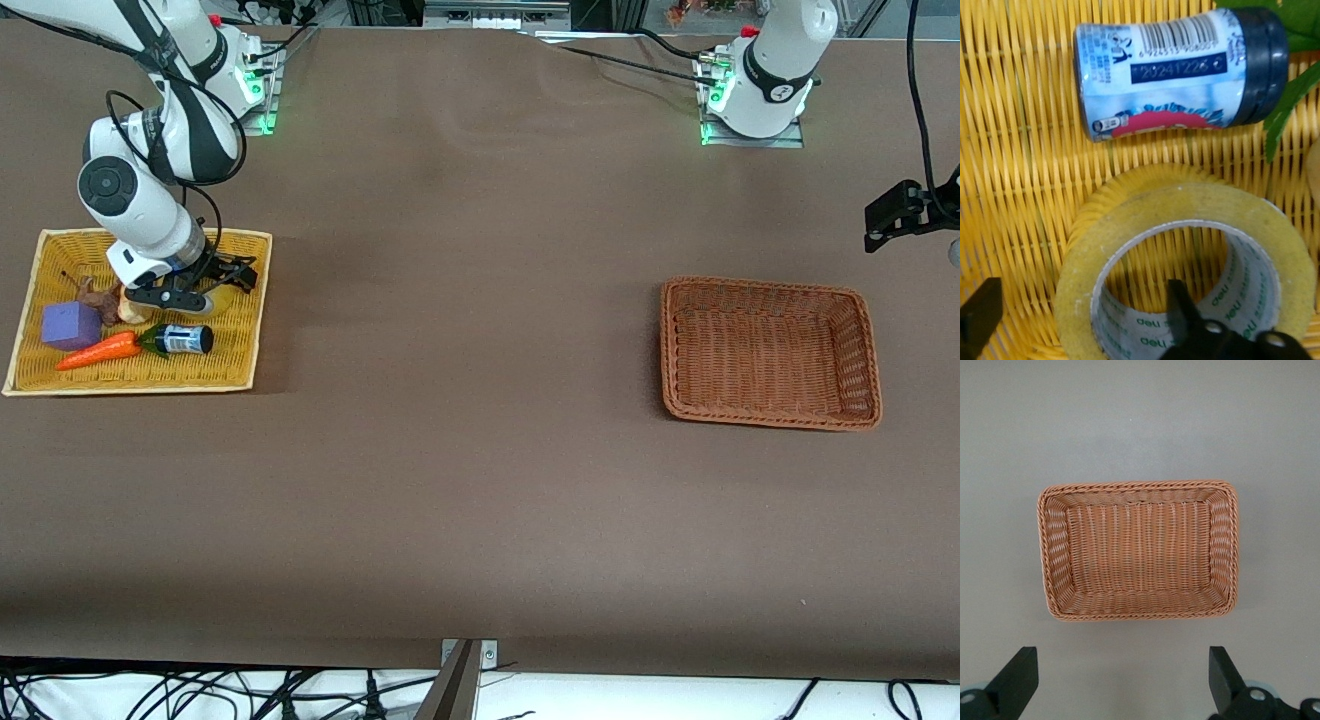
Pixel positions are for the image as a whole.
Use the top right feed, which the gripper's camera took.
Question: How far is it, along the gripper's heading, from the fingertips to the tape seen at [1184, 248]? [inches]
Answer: Roughly 0.4 inches.

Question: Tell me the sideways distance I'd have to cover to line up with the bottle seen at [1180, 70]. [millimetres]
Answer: Right 36 millimetres.

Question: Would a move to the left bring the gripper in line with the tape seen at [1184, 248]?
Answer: No.

